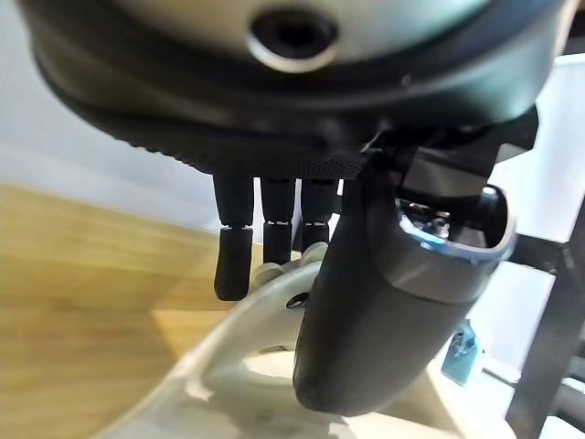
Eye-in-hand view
(1) In terms of depth, which comes first from the camera: pixel (459,307) or pixel (224,422)?
Solution: Pixel (459,307).
(2) Measure how far pixel (224,422) and pixel (459,307) are from each other.
Solution: 0.13 metres.
(3) How far does the camera sit from pixel (494,161)?
Solution: 0.06 metres.
(4) What is the distance between the camera and pixel (235,57)?
Solution: 0.05 metres.
(5) Could you check which is nearer to the camera, pixel (229,210) or pixel (275,146)?
Solution: Pixel (275,146).
(6) What's the depth to pixel (424,315)?
Solution: 0.06 metres.
